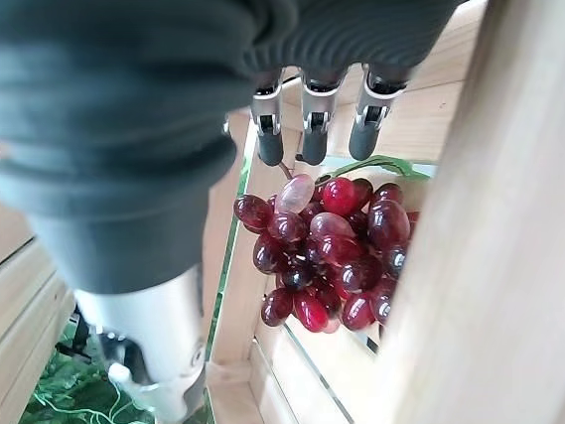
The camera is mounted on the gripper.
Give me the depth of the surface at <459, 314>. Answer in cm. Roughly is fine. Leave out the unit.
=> 6
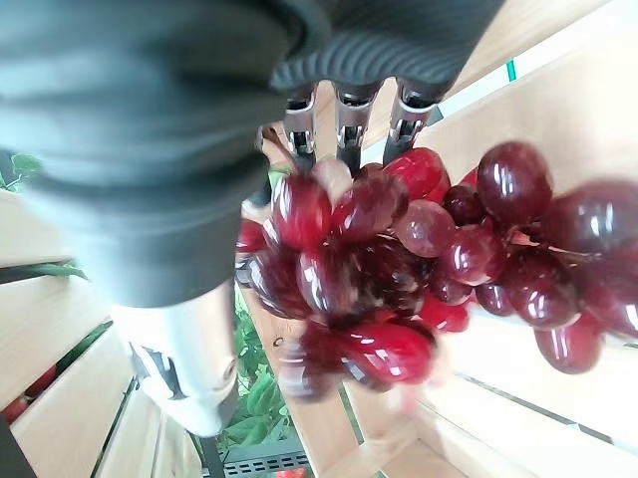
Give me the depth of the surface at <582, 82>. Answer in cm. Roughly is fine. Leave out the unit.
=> 12
